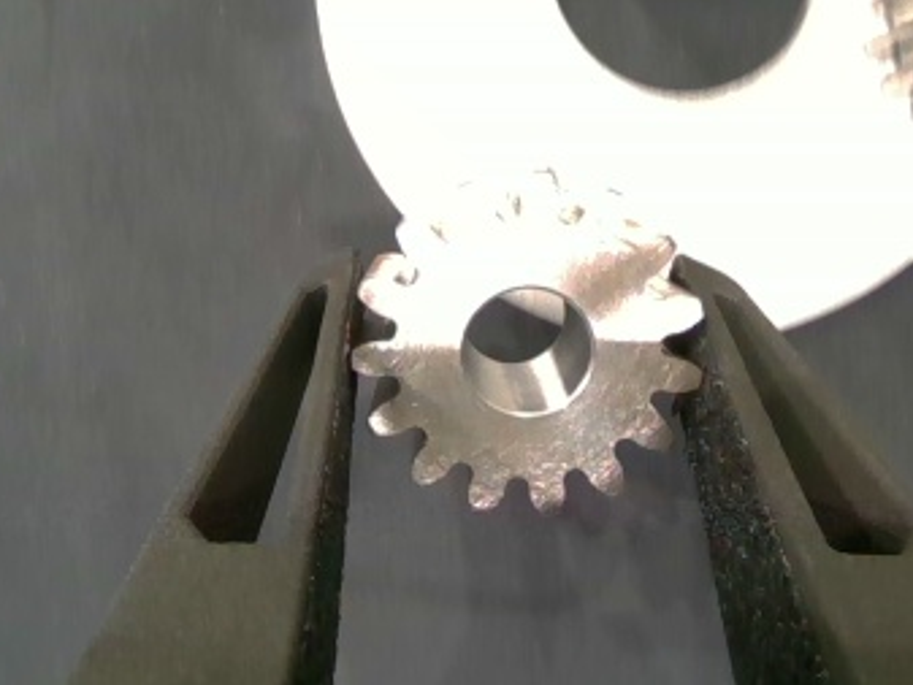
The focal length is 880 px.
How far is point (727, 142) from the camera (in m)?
0.166
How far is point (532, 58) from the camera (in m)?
0.163
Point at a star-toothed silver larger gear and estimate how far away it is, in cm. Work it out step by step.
Location: (478, 272)
Edges: (397, 379), (695, 298)
Apparent span = √((695 − 397)² + (379 − 298)²) = 309 px
Physical span ≈ 3.6 cm
Depth = focal length × physical span / apparent span = 880 × 3.6 / 309 = 10.3 cm
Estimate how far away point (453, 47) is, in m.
0.163
